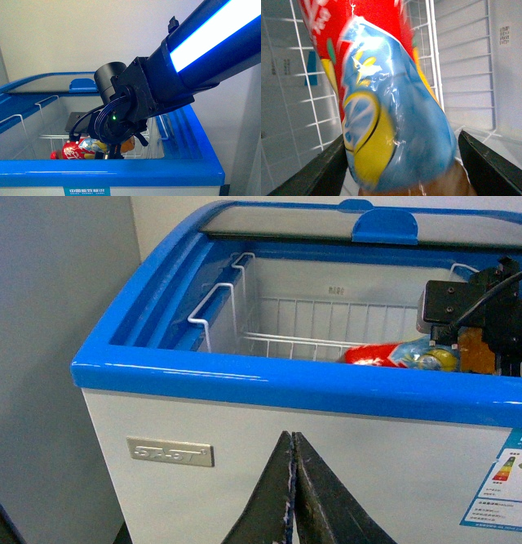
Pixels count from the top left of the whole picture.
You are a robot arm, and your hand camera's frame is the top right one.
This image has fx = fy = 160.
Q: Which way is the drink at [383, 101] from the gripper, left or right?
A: That's left.
